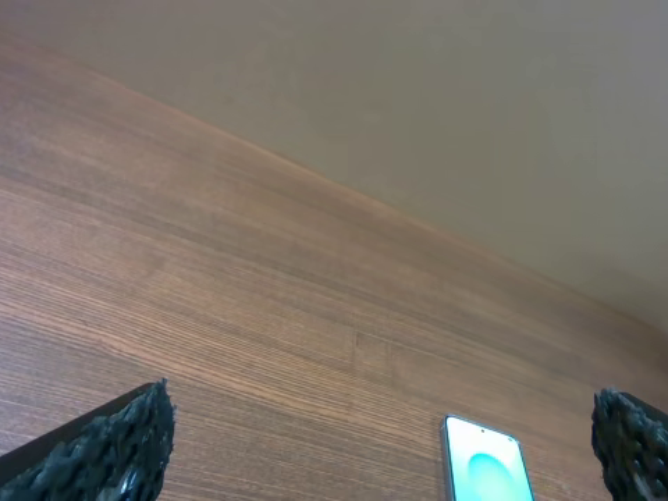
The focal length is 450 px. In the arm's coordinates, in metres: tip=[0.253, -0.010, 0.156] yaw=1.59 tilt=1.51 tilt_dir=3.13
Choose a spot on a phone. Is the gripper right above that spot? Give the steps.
Phone: pixel (486, 475)
Where the gripper would land: below the picture
Error right in the picture ≈ 0.158 m
Error up in the picture ≈ 0.131 m
Picture right, in the arm's axes = (cos(yaw), sin(yaw)) = (cos(1.59), sin(1.59)) = (-0.019, 1.000)
Picture up, in the arm's axes = (-sin(yaw), cos(yaw)) = (-1.000, -0.019)
Move = error right × picture right + error up × picture up = 0.158 × (-0.019, 1.000) + 0.131 × (-1.000, -0.019) = (-0.134, 0.156) m
New position = tip + move = (0.253, -0.010) + (-0.134, 0.156) = (0.119, 0.146) m
Length of the move = √((-0.134)² + 0.156²) = 0.206 m
Lined up (within 0.02 m)? 0.206 ≥ 0.02, so no
